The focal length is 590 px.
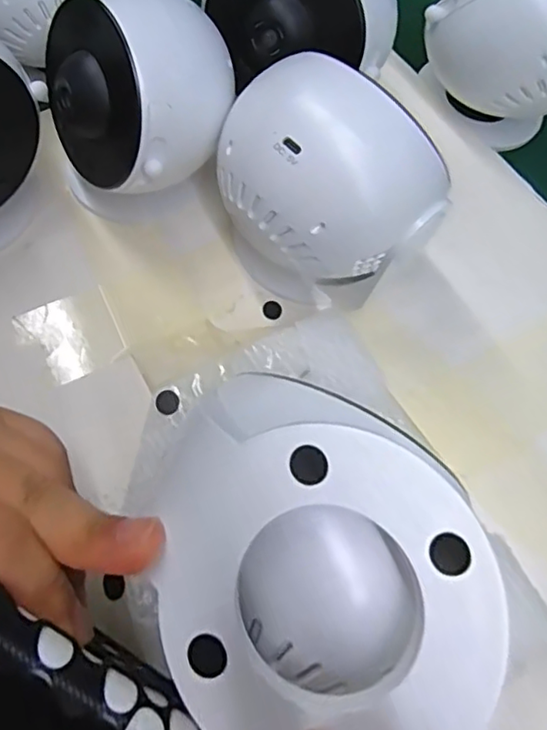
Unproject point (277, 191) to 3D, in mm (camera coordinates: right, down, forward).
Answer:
(1, -74, 238)

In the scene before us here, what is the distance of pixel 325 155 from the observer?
0.23 meters

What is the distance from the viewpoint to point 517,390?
1.104ft

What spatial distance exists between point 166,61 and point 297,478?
0.588 ft

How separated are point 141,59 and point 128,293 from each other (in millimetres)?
130

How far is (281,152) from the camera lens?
0.23m

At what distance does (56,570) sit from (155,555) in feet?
0.10

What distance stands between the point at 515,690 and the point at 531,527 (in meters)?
0.06

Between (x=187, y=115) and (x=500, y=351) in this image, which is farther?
(x=500, y=351)

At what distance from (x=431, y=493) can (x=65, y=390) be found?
0.622ft

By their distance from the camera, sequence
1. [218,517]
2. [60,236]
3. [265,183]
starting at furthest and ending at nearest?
[60,236] > [265,183] > [218,517]

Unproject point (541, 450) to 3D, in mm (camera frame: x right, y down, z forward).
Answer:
(126, 32, 329)

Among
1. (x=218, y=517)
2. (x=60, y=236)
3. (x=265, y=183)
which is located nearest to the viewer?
(x=218, y=517)

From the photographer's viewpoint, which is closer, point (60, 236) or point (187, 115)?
point (187, 115)

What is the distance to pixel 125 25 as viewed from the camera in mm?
225

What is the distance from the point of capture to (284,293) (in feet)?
1.07

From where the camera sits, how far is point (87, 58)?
24.6 centimetres

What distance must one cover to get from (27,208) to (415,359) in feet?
0.77

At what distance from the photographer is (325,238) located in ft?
0.82

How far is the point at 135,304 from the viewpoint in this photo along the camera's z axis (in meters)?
0.31

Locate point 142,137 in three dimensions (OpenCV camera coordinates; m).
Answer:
(-0.059, -0.103, 0.244)

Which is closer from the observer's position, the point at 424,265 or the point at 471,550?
the point at 471,550

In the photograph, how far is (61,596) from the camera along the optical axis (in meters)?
0.18
